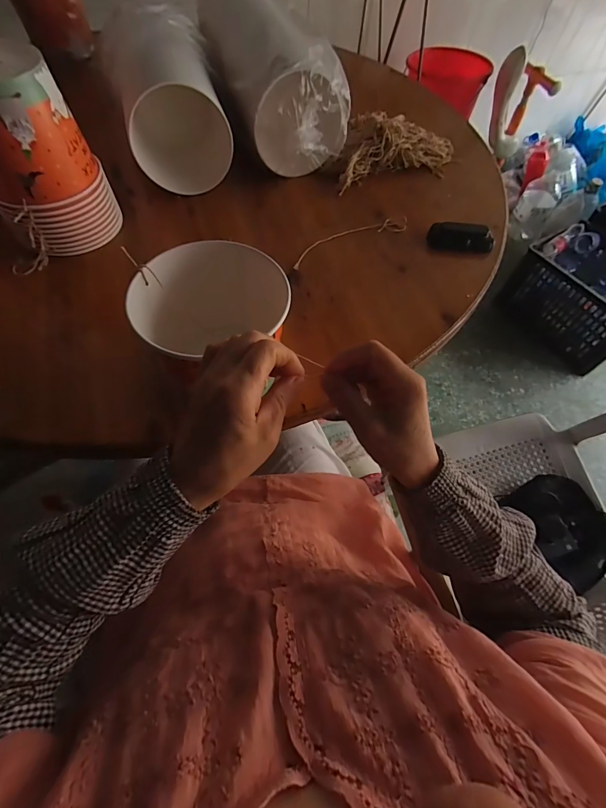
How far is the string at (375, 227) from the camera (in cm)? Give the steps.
Edges: (294, 264), (406, 221)
Physical size ≈ 20.9 cm
Apparent size = √((406 - 294)² + (264 - 221)²) = 120 px
Focal length ≈ 360 px
Depth = focal length × physical size / apparent size = 360 × 20.9 / 120 = 62.7 cm
